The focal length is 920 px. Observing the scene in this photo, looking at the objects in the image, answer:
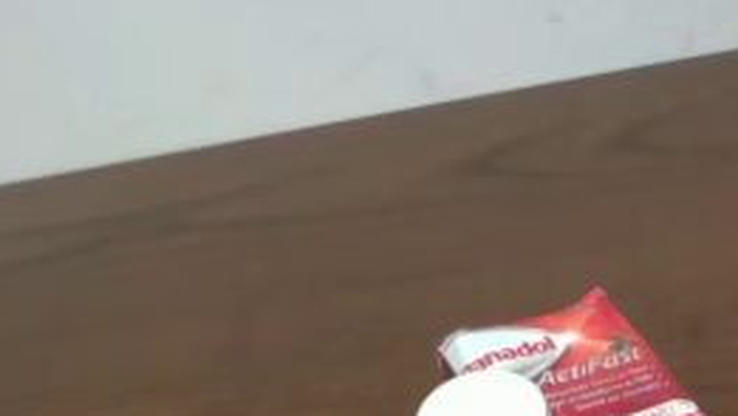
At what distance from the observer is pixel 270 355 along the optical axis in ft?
1.397

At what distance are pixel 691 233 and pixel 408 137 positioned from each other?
222 mm

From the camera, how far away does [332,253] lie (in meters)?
0.491

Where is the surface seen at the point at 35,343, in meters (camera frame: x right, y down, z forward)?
(-0.169, 0.071, 0.491)

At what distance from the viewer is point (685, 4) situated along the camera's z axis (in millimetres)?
568

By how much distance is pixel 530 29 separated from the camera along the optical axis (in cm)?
58.9

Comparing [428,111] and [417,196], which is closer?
[417,196]

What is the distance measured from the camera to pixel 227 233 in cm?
54.0

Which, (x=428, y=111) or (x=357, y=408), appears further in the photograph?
(x=428, y=111)

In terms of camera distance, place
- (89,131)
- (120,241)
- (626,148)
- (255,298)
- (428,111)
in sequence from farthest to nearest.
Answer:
(89,131) > (428,111) > (120,241) > (626,148) > (255,298)

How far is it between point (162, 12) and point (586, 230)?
1.046 ft

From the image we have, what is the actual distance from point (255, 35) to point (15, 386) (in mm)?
267

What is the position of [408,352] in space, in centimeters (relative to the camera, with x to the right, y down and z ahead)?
(1.8, 6.3, 40.0)

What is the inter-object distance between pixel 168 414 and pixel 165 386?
2.2cm

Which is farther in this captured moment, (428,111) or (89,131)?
(89,131)

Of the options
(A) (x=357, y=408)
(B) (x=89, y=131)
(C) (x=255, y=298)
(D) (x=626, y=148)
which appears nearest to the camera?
(A) (x=357, y=408)

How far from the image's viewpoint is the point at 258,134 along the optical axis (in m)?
0.648

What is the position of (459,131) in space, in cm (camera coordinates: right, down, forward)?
(5.9, -4.7, 57.9)

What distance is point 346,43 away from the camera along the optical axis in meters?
0.608

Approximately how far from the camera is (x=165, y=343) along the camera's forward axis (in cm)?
45.8

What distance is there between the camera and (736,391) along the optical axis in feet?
1.070

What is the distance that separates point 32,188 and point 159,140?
0.097m

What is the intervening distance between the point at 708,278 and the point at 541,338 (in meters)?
0.107
